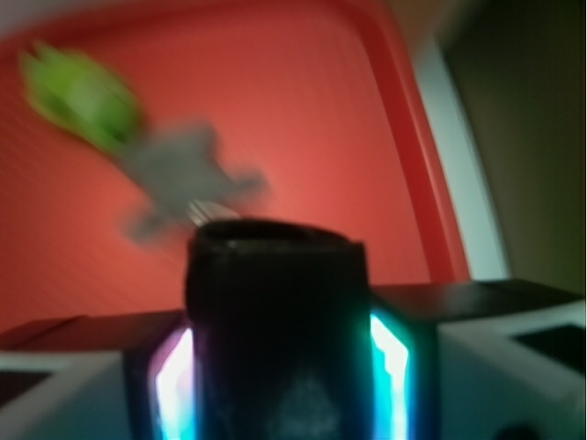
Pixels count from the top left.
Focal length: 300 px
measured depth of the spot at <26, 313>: 15 cm
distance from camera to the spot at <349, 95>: 18 cm
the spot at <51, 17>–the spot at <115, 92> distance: 9 cm
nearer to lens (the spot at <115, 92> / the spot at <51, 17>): the spot at <115, 92>
